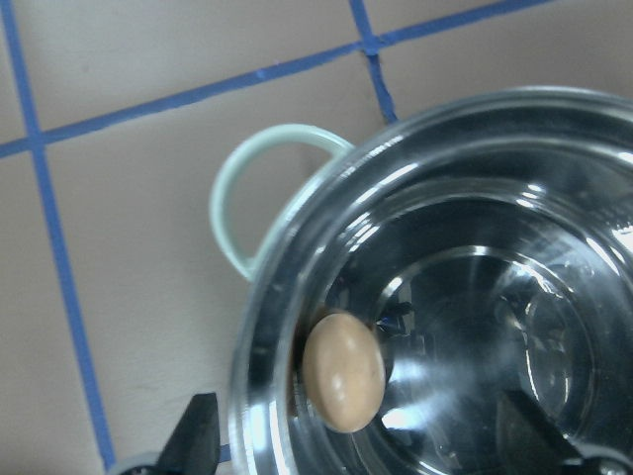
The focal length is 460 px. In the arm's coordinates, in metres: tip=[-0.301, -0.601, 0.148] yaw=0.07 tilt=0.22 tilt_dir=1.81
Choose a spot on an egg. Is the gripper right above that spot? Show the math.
Egg: pixel (341, 365)
Spot straight below the gripper: (349, 369)
Error right in the picture ≈ -0.004 m
Error up in the picture ≈ 0.002 m
Picture right, in the arm's axes = (cos(yaw), sin(yaw)) = (cos(0.07), sin(0.07)) = (0.998, 0.070)
Picture up, in the arm's axes = (-sin(yaw), cos(yaw)) = (-0.070, 0.998)
Move = error right × picture right + error up × picture up = -0.004 × (0.998, 0.070) + 0.002 × (-0.070, 0.998) = (-0.004, 0.002) m
Target = tip + move = (-0.301, -0.601) + (-0.004, 0.002) = (-0.305, -0.599) m
Length of the move = √((-0.004)² + 0.002²) = 0.004 m
Lined up (within 0.02 m)? 0.004 < 0.02, so yes
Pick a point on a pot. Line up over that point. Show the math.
Pot: pixel (471, 232)
Spot straight below the gripper: (349, 369)
Error right in the picture ≈ 0.073 m
Error up in the picture ≈ 0.073 m
Picture right, in the arm's axes = (cos(yaw), sin(yaw)) = (cos(0.07), sin(0.07)) = (0.998, 0.070)
Picture up, in the arm's axes = (-sin(yaw), cos(yaw)) = (-0.070, 0.998)
Move = error right × picture right + error up × picture up = 0.073 × (0.998, 0.070) + 0.073 × (-0.070, 0.998) = (0.068, 0.078) m
Target = tip + move = (-0.301, -0.601) + (0.068, 0.078) = (-0.233, -0.523) m
Length of the move = √(0.068² + 0.078²) = 0.103 m
Lined up to begin with (within 0.02 m)? 0.103 ≥ 0.02, so no
